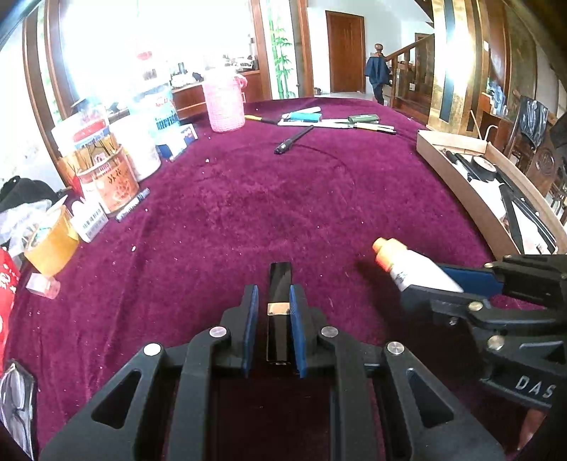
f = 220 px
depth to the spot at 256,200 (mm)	242
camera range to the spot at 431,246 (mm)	172
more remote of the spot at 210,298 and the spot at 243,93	spot at 243,93
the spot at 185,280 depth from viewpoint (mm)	176
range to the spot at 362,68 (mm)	3400
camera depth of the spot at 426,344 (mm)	113
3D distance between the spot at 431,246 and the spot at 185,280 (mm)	232
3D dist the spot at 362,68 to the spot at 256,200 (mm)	5087
